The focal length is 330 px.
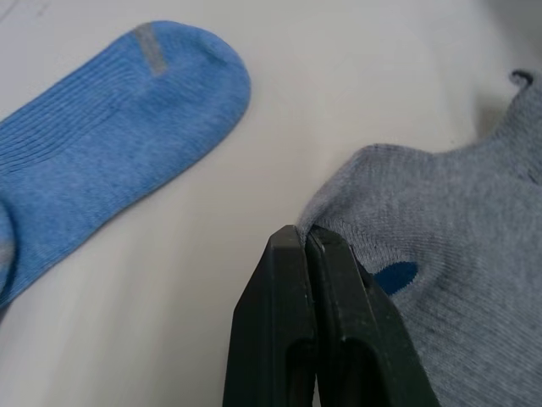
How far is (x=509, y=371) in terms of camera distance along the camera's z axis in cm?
7.6

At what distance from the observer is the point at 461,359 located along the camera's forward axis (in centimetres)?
7.8

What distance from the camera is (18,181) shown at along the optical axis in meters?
0.124

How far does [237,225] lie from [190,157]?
33 mm

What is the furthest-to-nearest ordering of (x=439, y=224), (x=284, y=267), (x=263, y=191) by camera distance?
1. (x=263, y=191)
2. (x=439, y=224)
3. (x=284, y=267)

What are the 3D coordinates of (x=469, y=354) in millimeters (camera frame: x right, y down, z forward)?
(47, 36, 78)

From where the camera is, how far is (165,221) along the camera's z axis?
0.113 m

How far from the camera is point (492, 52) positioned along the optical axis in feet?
0.456

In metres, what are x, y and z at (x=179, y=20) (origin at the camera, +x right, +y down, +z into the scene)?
(-0.048, -0.093, 0.174)

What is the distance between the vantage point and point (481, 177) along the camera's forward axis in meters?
0.100

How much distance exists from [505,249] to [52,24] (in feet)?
0.758

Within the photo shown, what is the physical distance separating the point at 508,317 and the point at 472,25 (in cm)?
13.1

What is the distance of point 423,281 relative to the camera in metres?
0.089

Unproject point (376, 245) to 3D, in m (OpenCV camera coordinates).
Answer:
(0.030, 0.013, 0.095)

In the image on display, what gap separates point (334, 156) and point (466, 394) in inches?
2.91

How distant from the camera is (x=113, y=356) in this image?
0.094 metres

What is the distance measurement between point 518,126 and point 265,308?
4.01 inches

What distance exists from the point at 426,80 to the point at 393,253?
79 mm

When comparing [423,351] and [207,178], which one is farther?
[207,178]

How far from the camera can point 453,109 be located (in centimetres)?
12.2

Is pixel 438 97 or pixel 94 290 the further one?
pixel 438 97

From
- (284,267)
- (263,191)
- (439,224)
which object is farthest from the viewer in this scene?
(263,191)

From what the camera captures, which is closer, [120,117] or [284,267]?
[284,267]
